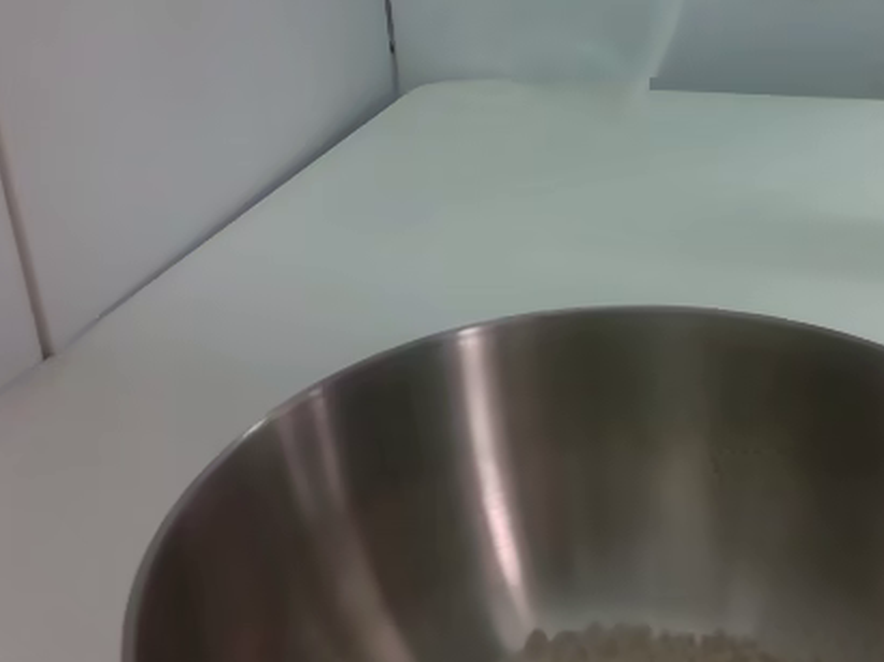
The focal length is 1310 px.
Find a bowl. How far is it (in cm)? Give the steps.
Pixel: (792, 486)
Edge pixels: (646, 310), (646, 624)
Span in the image = 624 − 310 = 314 px
Real span ≈ 9.3 cm
Distance from the camera = focal length × real span ÷ span in the image = 1310 × 9.3 ÷ 314 = 38.8 cm
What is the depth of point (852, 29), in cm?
86.1
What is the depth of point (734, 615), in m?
0.385
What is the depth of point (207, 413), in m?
0.538
